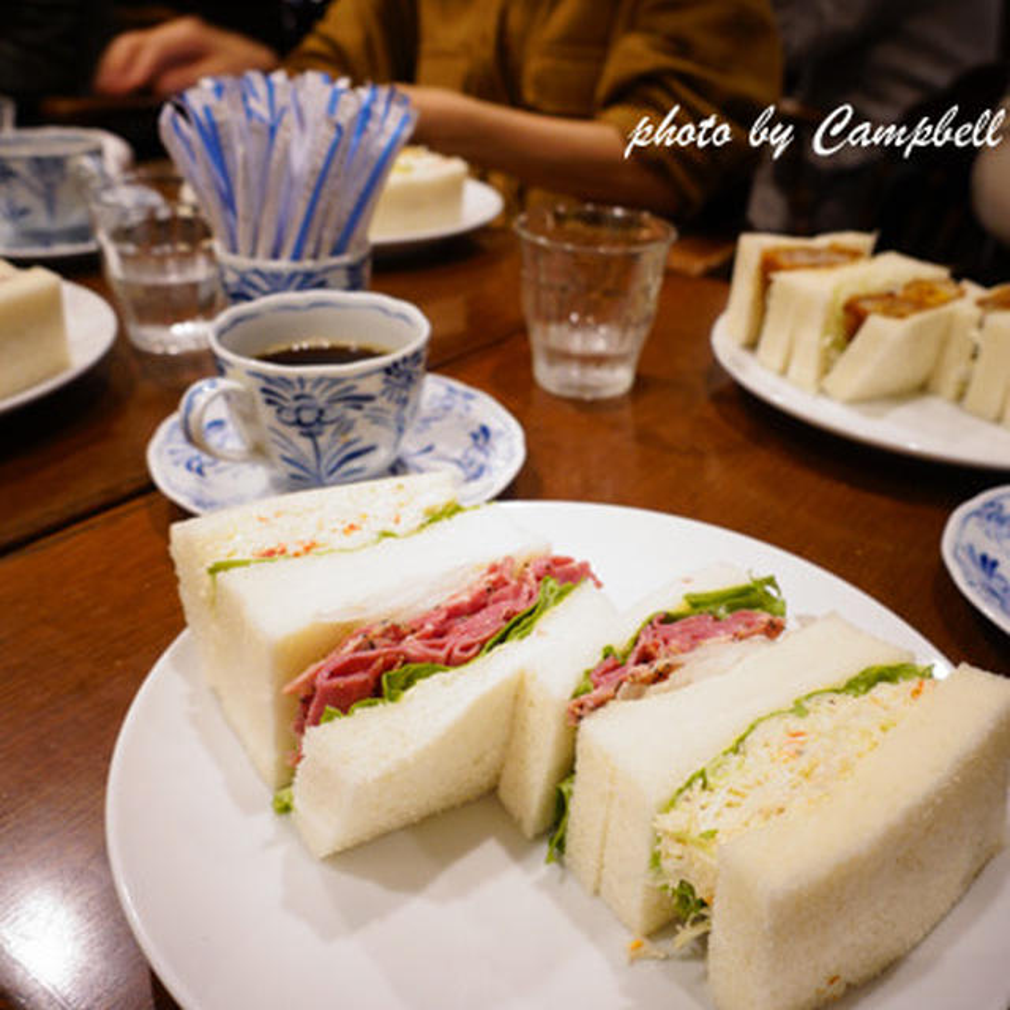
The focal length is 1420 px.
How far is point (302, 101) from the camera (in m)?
0.59
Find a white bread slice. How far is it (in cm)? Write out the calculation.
Pixel: (679, 747)
Edges: (565, 864), (840, 617)
Size in the image = sqrt((840 - 565)**2 + (864 - 617)**2) = 370 px
True size ~ 10.2 cm
Distance from the camera = focal length * true size / size in the image = 1420 * 10.2 / 370 = 39.1 cm
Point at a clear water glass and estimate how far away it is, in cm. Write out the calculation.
Pixel: (591, 294)
Edges: (579, 398), (598, 207)
Size in the image = sqrt((598 - 579)**2 + (398 - 207)**2) = 192 px
True size ~ 8.5 cm
Distance from the camera = focal length * true size / size in the image = 1420 * 8.5 / 192 = 62.9 cm
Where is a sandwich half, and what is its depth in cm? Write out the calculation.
Pixel: (330, 614)
Edges: (213, 687), (501, 513)
Size in the image = sqrt((501 - 213)**2 + (687 - 513)**2) = 336 px
True size ~ 10.0 cm
Distance from the camera = focal length * true size / size in the image = 1420 * 10.0 / 336 = 42.3 cm
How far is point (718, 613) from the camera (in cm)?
43.6
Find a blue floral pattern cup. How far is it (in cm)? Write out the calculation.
Pixel: (313, 395)
Edges: (180, 417), (423, 360)
Size in the image = sqrt((423 - 180)**2 + (417 - 360)**2) = 250 px
True size ~ 9.2 cm
Distance from the camera = focal length * true size / size in the image = 1420 * 9.2 / 250 = 52.3 cm
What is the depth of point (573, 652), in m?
0.41
